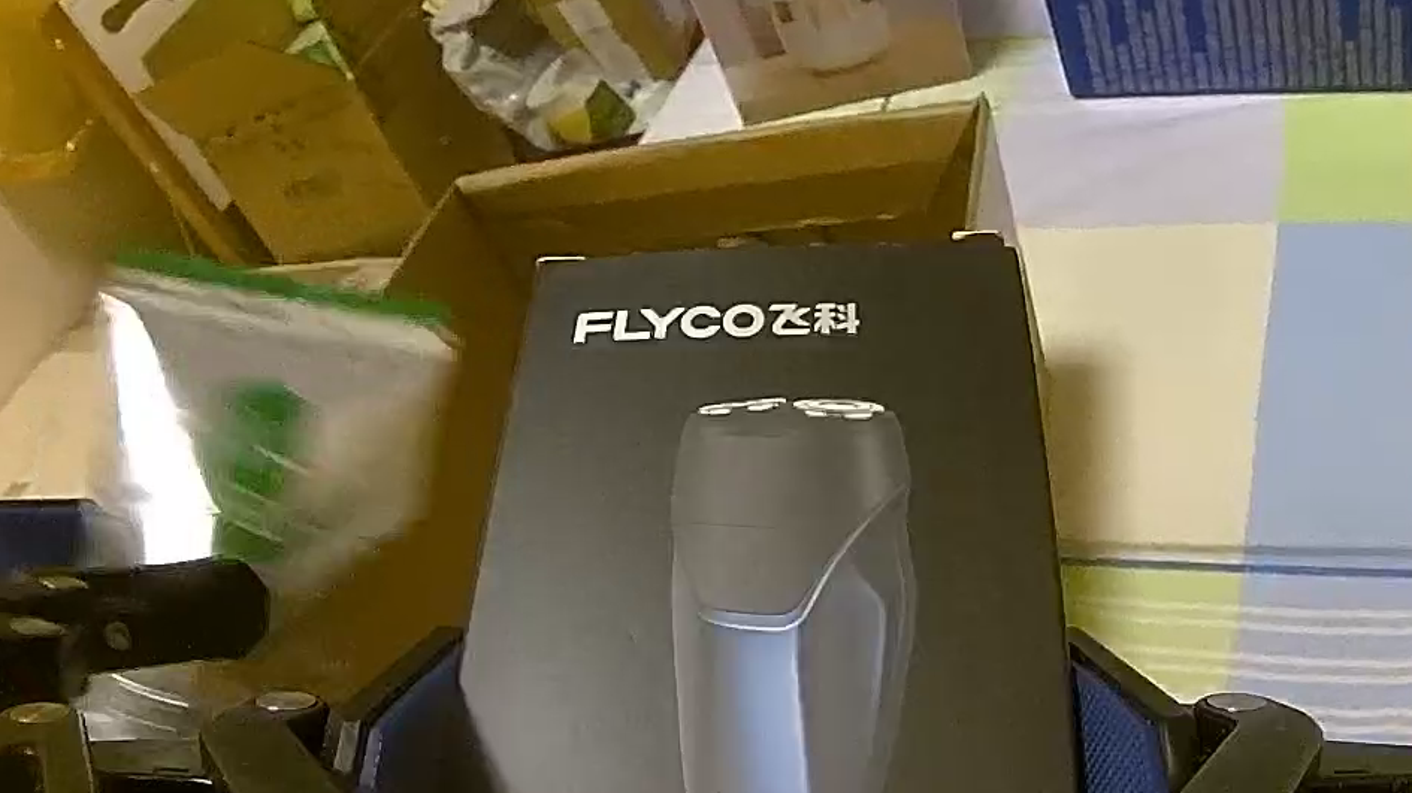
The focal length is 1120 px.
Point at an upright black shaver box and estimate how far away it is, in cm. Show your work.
Position in the image: (762, 572)
Opposite edges: (480, 572), (1061, 613)
Apparent span = √((1061 - 480)² + (613 - 572)²) = 582 px
Real span ≈ 6.9 cm
Depth = focal length × real span / apparent span = 1120 × 6.9 / 582 = 13.3 cm
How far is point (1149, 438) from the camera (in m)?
0.396
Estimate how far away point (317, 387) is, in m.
0.219
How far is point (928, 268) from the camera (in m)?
0.153
